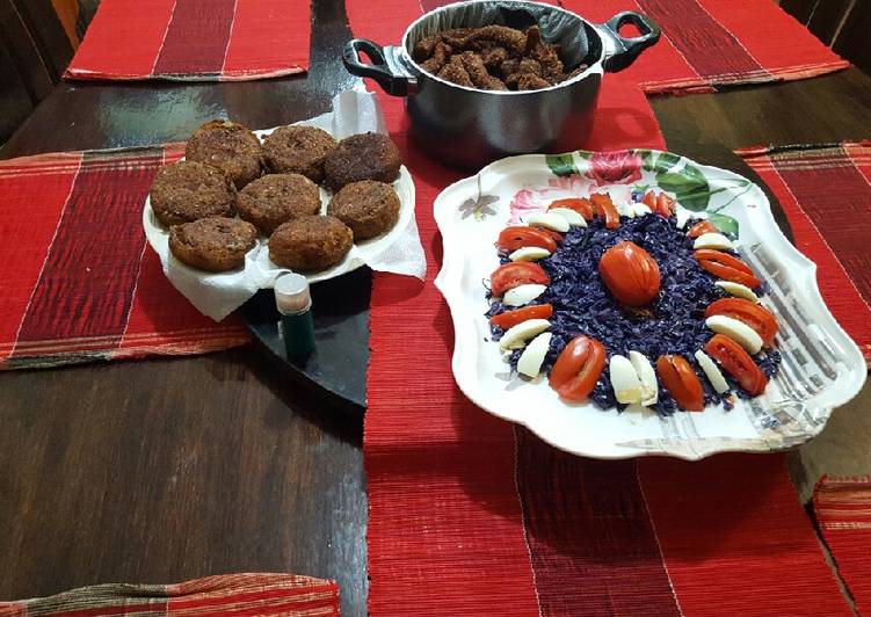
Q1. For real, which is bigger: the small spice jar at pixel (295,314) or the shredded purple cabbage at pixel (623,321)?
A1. shredded purple cabbage

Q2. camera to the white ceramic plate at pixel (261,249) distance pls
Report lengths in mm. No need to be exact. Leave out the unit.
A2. 834

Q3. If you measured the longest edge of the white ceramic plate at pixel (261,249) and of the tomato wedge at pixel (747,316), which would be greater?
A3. white ceramic plate

